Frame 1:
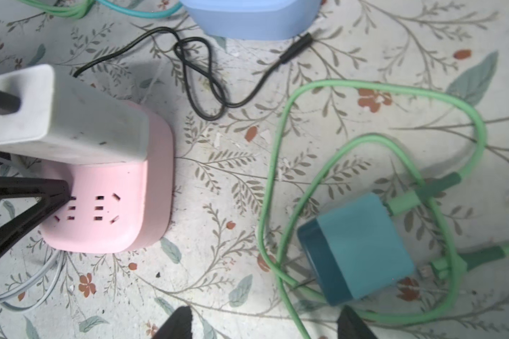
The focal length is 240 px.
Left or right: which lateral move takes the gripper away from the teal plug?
Left

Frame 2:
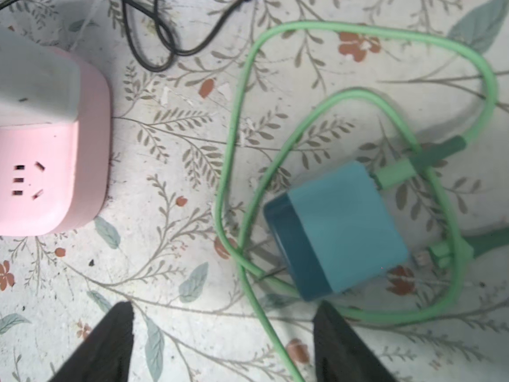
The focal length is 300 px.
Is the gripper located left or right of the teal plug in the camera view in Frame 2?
Left

